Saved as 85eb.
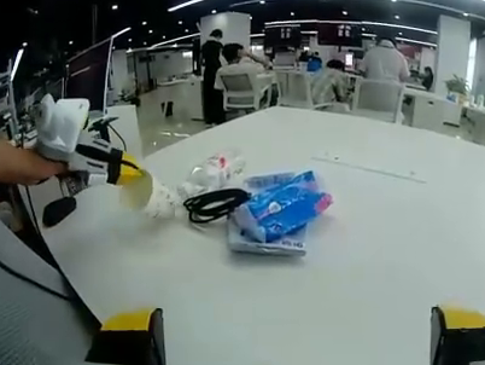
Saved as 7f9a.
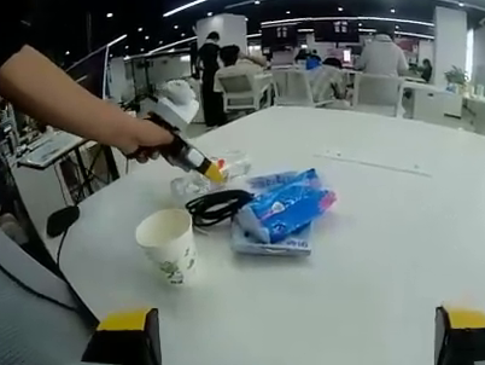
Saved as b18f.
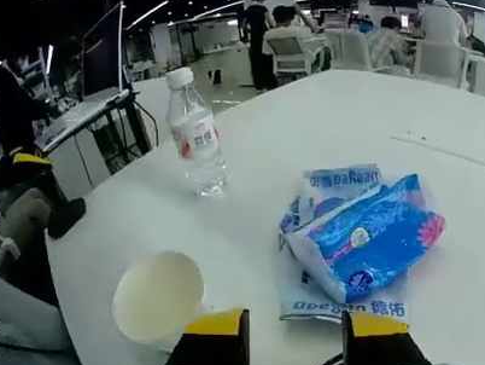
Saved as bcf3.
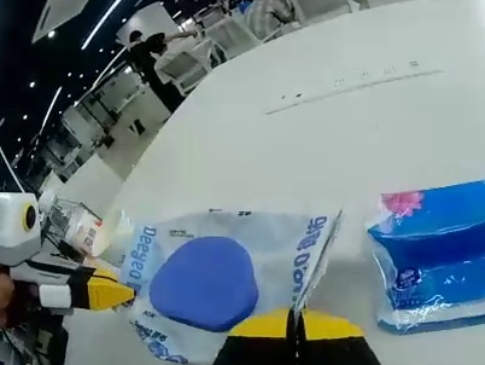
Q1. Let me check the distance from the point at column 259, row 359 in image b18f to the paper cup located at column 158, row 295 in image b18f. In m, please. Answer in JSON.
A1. {"estimate_m": 0.094}

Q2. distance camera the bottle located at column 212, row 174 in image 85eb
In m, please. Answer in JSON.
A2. {"estimate_m": 0.492}

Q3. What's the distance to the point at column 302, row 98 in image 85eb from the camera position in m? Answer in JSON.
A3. {"estimate_m": 2.561}

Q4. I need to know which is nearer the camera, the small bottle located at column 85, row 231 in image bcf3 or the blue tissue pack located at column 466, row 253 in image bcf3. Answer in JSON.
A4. {"estimate": "blue tissue pack"}

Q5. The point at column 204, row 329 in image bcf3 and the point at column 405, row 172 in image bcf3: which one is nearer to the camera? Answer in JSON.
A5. {"estimate": "point at column 204, row 329 in image bcf3"}

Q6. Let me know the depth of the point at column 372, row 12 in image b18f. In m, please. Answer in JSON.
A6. {"estimate_m": 2.410}

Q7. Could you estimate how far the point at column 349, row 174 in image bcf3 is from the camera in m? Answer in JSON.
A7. {"estimate_m": 0.231}

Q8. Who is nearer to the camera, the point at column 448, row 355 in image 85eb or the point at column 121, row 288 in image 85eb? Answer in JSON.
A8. {"estimate": "point at column 448, row 355 in image 85eb"}

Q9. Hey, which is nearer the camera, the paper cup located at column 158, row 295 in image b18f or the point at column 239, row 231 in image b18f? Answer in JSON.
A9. {"estimate": "paper cup located at column 158, row 295 in image b18f"}

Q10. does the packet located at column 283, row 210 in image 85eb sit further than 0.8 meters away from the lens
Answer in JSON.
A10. {"estimate": false}

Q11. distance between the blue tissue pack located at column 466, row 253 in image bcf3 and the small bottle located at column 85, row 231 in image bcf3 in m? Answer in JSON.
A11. {"estimate_m": 0.400}

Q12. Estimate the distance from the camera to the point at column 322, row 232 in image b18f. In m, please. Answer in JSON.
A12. {"estimate_m": 0.188}

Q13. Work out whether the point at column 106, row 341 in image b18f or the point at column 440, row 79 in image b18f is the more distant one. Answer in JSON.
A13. {"estimate": "point at column 440, row 79 in image b18f"}

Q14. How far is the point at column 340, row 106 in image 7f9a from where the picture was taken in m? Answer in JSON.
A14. {"estimate_m": 2.207}

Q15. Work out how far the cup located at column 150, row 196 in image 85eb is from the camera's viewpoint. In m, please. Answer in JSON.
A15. {"estimate_m": 0.367}

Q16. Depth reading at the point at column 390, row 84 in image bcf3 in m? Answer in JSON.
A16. {"estimate_m": 0.292}

